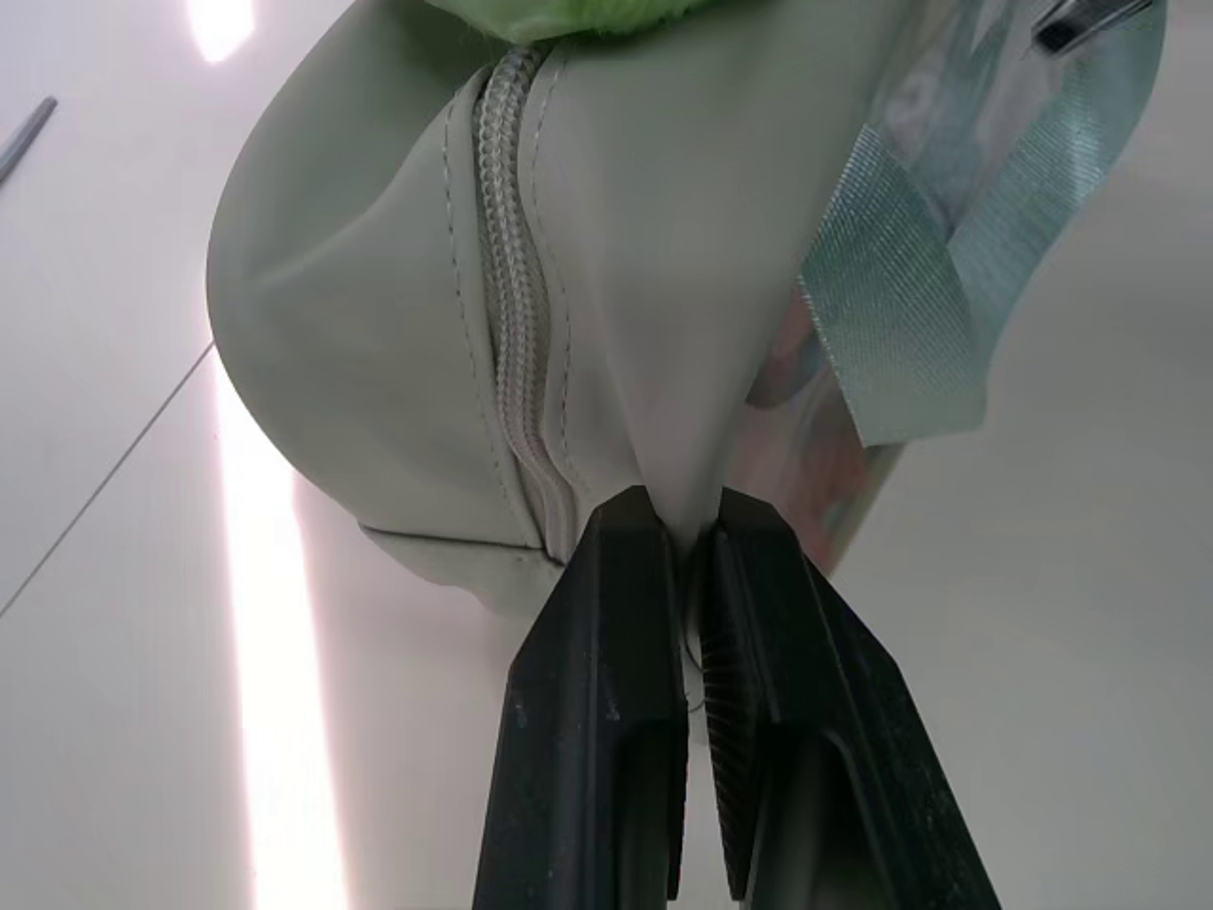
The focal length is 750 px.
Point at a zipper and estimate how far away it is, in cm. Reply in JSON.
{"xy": [510, 304], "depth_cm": 9.5}
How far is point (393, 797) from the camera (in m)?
0.197
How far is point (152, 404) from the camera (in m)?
0.282
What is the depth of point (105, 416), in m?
0.285
